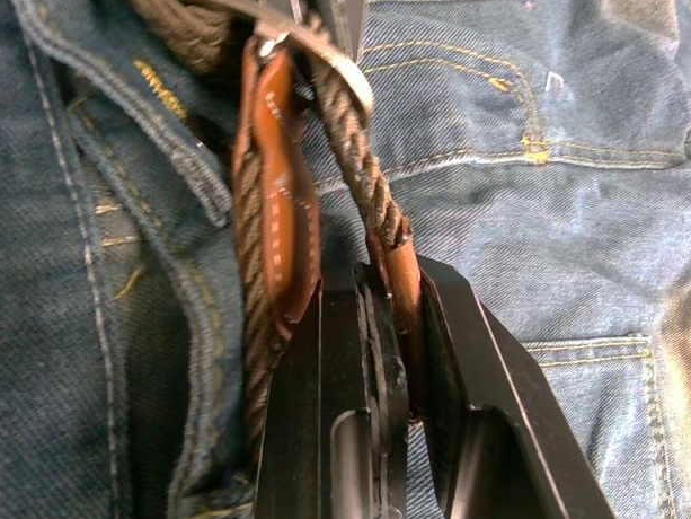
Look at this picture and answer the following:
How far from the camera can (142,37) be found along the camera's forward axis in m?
0.09

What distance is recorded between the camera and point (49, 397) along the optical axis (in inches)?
3.18

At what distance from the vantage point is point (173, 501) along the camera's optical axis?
74 millimetres

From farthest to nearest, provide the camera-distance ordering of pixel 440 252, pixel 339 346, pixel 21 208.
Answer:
pixel 440 252 > pixel 21 208 > pixel 339 346

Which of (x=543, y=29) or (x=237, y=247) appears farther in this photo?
(x=543, y=29)

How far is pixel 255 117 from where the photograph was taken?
82 millimetres

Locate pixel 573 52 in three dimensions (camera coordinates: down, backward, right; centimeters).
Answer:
(-10.4, -22.2, 11.4)

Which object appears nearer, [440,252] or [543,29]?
[440,252]

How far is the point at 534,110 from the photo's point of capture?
7.28 inches

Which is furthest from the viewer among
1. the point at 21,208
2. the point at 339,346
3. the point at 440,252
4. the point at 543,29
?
the point at 543,29

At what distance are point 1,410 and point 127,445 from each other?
0.074 feet

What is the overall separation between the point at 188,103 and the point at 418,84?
0.08 m

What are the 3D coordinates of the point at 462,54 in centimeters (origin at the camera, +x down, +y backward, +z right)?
(-7.5, -16.1, 4.3)

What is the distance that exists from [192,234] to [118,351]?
2.8 centimetres

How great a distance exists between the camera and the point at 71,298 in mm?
87

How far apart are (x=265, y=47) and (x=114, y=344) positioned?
0.07 metres

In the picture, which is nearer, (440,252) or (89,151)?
(89,151)

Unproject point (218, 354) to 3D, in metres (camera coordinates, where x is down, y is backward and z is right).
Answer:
(0.017, -0.077, -0.022)

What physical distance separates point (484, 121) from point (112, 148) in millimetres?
124

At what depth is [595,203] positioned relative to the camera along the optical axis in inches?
7.61

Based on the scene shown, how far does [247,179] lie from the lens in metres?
0.08

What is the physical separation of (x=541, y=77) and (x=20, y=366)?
0.695ft

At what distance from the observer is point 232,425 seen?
0.08m
